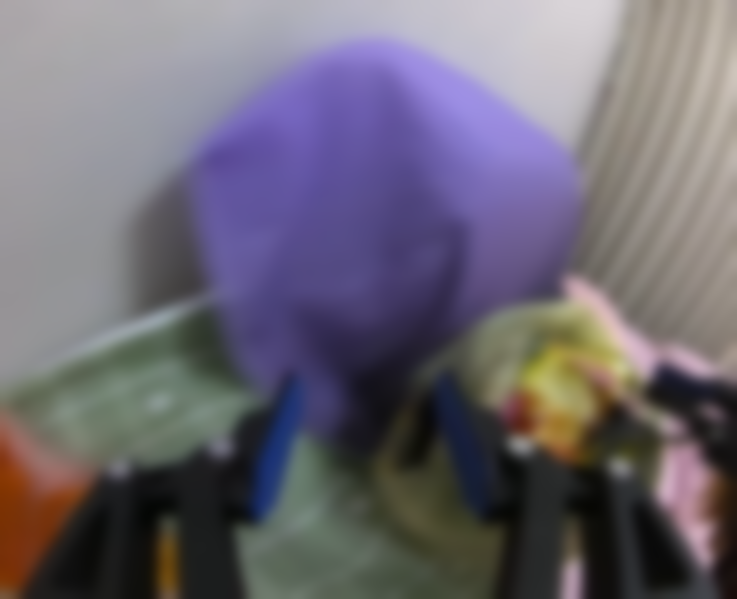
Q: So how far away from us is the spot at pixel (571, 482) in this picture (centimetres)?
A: 6.3 cm
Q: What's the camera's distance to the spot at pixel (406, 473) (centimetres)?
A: 21.0 cm
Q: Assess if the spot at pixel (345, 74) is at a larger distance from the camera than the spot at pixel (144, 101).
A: yes
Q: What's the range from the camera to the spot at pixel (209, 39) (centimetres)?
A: 14.7 cm
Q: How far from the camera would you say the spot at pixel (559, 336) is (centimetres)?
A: 26.8 cm
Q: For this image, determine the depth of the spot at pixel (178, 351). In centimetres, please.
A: 21.8 cm
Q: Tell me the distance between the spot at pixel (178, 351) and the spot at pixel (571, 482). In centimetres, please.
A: 23.7 cm
